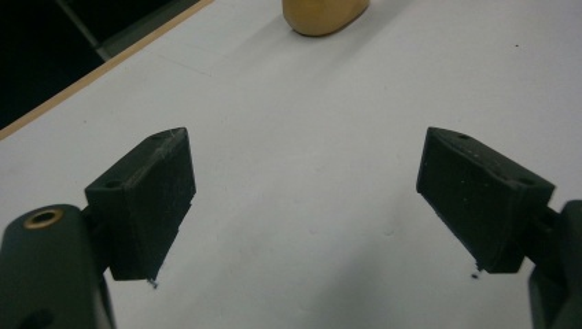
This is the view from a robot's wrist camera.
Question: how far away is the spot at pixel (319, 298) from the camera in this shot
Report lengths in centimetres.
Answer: 13.0cm

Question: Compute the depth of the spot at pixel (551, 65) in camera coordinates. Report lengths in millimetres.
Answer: 176mm

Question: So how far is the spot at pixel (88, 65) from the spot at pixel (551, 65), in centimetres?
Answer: 172.2cm

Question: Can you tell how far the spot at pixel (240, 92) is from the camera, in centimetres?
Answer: 25.2cm

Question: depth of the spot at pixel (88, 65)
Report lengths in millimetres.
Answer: 1412mm

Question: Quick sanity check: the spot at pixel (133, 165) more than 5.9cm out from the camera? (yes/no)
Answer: Yes

